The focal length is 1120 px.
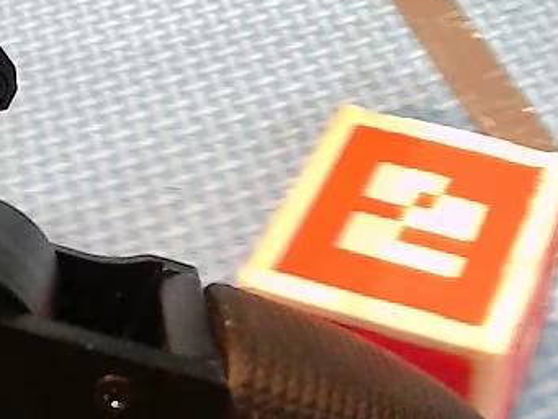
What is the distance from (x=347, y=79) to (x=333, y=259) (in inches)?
2.90

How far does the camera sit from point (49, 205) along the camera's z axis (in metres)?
0.187

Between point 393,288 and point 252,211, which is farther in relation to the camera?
point 252,211

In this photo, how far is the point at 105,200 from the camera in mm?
186

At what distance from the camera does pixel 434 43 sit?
20.6cm

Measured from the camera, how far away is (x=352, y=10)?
21.5 cm

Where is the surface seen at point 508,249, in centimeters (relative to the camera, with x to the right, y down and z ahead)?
(2.7, 0.5, 13.2)

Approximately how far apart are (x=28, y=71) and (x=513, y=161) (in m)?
0.108

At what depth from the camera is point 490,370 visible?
12.5cm

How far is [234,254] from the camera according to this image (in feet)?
0.576

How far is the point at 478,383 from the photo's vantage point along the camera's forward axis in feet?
0.417

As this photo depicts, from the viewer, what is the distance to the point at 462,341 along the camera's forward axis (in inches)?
4.91

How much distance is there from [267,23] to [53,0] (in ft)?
0.156

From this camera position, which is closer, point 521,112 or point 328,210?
point 328,210

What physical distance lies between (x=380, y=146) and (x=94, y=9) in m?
0.099

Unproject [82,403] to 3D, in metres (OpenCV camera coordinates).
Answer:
(-0.014, 0.014, 0.081)

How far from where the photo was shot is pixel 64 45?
217mm

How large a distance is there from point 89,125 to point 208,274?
44 millimetres

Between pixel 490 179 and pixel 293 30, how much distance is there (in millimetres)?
83

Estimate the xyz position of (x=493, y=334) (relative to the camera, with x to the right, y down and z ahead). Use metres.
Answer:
(0.024, 0.014, 0.125)

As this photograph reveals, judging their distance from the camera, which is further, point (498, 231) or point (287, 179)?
point (287, 179)
